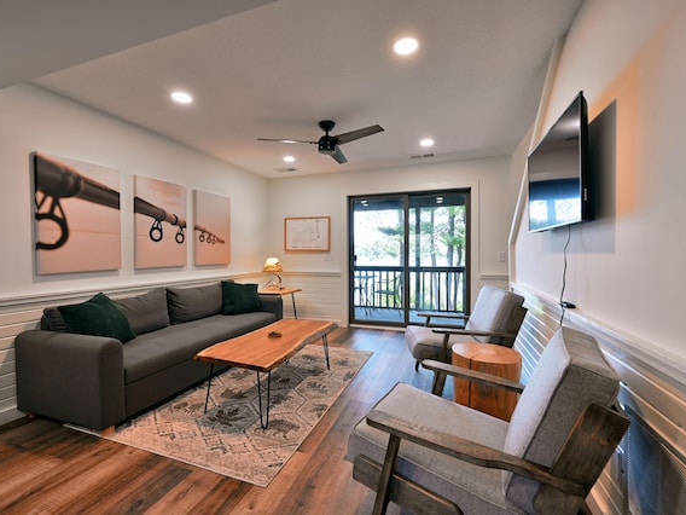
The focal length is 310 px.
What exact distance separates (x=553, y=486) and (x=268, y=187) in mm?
5429

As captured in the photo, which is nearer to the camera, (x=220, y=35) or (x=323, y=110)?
(x=220, y=35)

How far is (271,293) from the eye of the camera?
14.6 feet

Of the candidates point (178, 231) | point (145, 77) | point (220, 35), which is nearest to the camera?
point (220, 35)

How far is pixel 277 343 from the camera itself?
8.47 ft

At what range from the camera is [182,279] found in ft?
12.3

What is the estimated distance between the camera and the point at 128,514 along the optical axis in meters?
1.45

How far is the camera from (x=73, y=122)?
267cm

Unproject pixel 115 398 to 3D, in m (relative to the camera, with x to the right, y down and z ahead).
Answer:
(-1.52, 0.94, 2.04)

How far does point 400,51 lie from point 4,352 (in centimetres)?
351

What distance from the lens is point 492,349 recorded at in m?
2.19

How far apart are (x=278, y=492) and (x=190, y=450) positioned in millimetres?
686

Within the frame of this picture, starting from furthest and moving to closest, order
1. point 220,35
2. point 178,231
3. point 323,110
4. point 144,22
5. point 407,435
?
point 178,231 > point 323,110 > point 220,35 > point 144,22 > point 407,435

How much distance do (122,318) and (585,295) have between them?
3360mm

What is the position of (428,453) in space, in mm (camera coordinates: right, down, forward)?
(328, 758, 1190)

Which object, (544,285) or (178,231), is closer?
(544,285)

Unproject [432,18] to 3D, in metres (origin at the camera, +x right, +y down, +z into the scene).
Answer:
(0.51, -1.36, 1.76)

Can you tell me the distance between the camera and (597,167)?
1.56m

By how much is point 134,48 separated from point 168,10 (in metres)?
0.92

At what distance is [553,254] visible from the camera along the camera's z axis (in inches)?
87.6

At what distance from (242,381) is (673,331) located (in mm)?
2915

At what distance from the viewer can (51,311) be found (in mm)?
2338

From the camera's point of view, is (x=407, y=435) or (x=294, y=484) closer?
(x=407, y=435)
